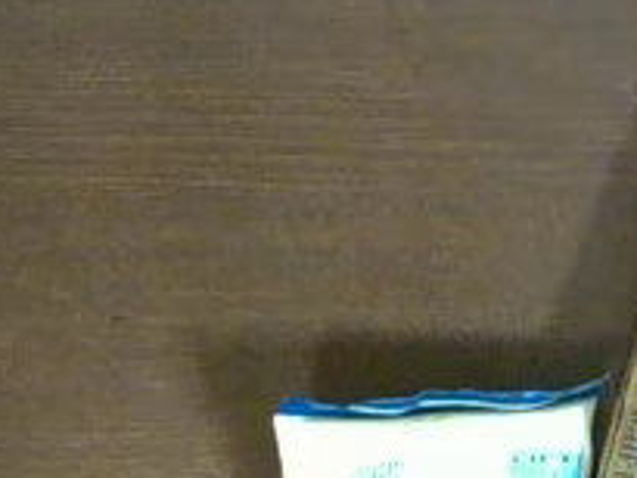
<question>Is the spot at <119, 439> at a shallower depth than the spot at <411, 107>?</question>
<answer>Yes.</answer>
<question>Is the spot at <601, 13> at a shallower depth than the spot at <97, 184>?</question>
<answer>No.</answer>
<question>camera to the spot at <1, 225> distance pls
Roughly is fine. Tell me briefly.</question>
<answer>Approximately 42 cm.</answer>
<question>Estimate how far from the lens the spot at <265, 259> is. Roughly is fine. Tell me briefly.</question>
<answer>44 cm or so.</answer>
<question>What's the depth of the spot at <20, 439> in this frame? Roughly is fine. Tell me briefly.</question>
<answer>About 40 cm.</answer>
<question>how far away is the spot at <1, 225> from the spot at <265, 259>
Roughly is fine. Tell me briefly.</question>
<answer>Looks like 12 cm.</answer>
